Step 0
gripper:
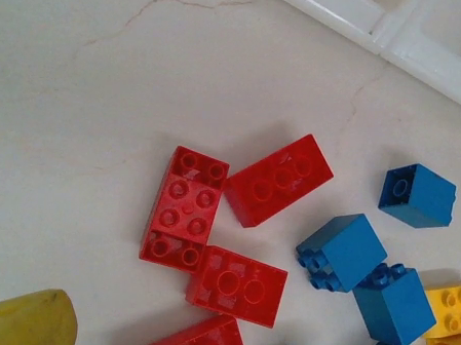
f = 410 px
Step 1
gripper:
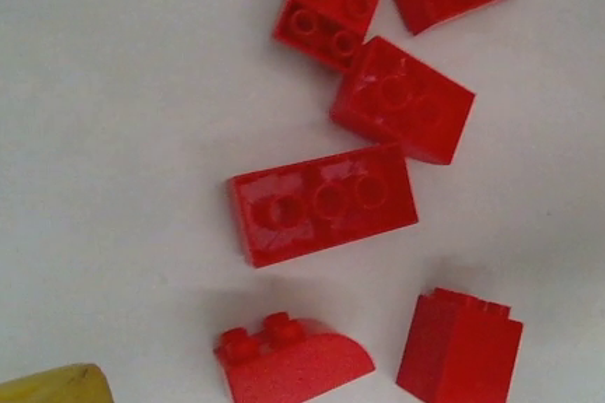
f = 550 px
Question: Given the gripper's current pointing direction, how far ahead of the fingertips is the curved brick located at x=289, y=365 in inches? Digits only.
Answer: 2.5

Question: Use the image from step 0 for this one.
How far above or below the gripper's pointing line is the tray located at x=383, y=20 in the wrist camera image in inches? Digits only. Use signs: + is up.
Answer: +1.5

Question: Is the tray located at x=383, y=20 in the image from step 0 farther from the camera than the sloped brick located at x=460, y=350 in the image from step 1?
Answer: Yes.

